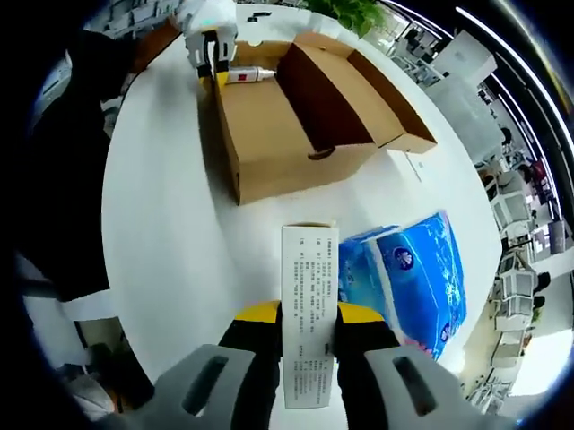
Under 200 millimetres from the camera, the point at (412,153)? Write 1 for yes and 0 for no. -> 0
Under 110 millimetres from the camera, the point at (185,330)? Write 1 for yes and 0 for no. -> 0
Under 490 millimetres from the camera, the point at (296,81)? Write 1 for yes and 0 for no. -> 1
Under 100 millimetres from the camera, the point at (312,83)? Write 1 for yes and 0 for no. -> 0
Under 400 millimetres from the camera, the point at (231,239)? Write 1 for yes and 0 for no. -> 1
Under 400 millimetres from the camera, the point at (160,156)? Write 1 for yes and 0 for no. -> 1
